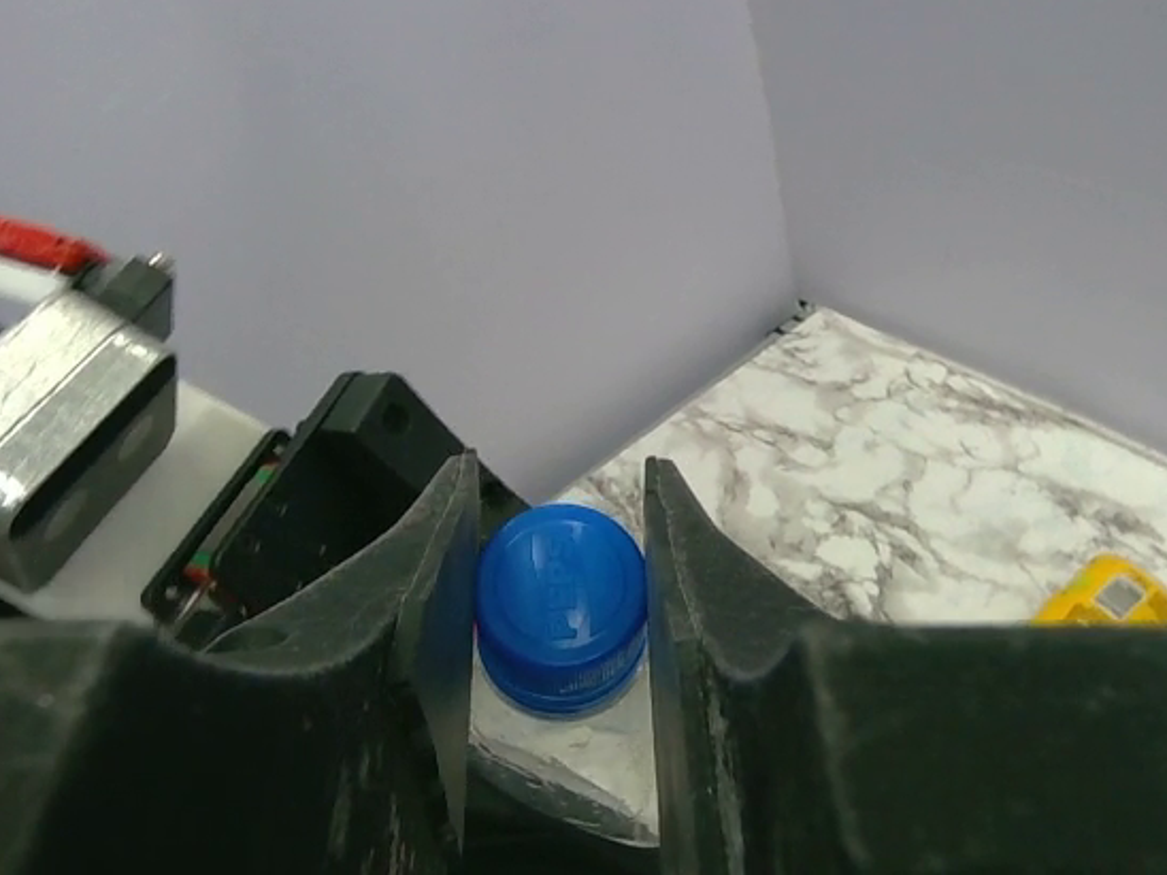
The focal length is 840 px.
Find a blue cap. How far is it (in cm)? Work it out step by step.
Pixel: (561, 571)
Edges: (561, 505), (561, 714)
Apparent size = 714 − 505 = 209 px
Real size ≈ 3.4 cm
Distance from the camera = focal length × real size / apparent size = 840 × 3.4 / 209 = 13.7 cm
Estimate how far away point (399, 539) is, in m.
0.104
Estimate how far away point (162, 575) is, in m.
0.172
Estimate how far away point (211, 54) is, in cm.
56.9
